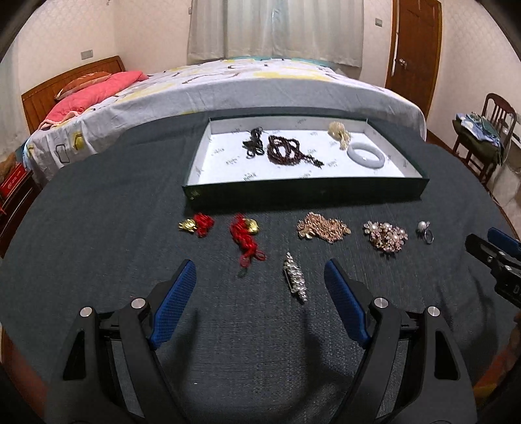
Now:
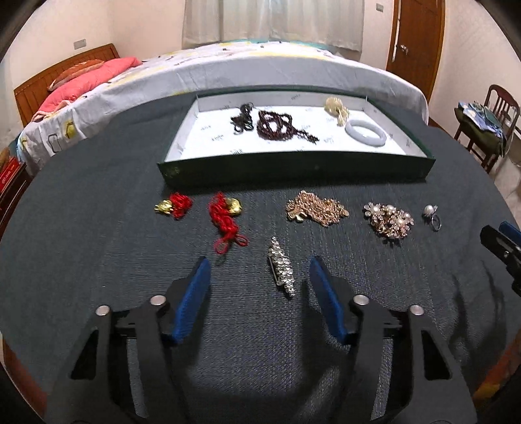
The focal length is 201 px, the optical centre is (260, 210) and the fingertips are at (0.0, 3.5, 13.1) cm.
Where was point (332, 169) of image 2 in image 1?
[336, 192]
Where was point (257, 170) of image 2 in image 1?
[271, 195]
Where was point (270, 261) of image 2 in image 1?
[285, 272]
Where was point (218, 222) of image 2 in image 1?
[240, 240]
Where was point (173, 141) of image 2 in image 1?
[192, 164]
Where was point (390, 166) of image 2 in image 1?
[388, 187]
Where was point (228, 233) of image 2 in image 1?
[249, 250]
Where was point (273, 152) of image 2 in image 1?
[284, 179]
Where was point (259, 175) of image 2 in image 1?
[272, 199]
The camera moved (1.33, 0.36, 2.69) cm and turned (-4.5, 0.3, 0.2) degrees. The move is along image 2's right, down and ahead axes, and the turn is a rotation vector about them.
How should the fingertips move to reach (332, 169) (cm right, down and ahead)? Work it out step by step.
Same point in image 1: (336, 192)
Lens distortion: small
Corrected for the turn = (336, 192) rotated by (4.5, -0.3, -0.2) degrees = (335, 176)
Parallax in y = 176 - 169 = 7 px, too small to triangulate
Estimated depth ≈ 19.0 cm
Right of the camera ≈ 7.2 cm
Down from the camera ≈ -4.2 cm
Offset = (right, down, depth) - fingertips = (7.2, -4.2, 19.0) - (0.0, 3.5, 13.1) = (7.2, -7.7, 5.9) cm
Would the fingertips close on that exact spot? no
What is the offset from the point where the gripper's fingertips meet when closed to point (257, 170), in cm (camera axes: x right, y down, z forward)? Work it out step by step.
Same point in image 1: (271, 195)
Lens distortion: small
Corrected for the turn = (271, 195) rotated by (4.5, -0.3, -0.2) degrees = (270, 179)
Parallax in x = 270 - 257 = 13 px
Pixels from centre = 270 - 260 = 10 px
Depth = (focal length * move right - pixels from centre * move ahead) / parallax = (201 * 1.33 - 10 * 2.69) / 13 = (267.33 - 26.9) / 13 = 240.43 / 13 = 18.5 cm
Right of the camera = (x - centre x) * depth / focal length = (257 - 260) * 18.5 / 201 = -0.3 cm
Down from the camera = (y - centre y) * depth / focal length = (170 - 210) * 18.5 / 201 = -3.7 cm
Offset = (right, down, depth) - fingertips = (-0.3, -3.7, 18.5) - (0.0, 3.5, 13.1) = (-0.3, -7.2, 5.4) cm
Would the fingertips close on that exact spot? no
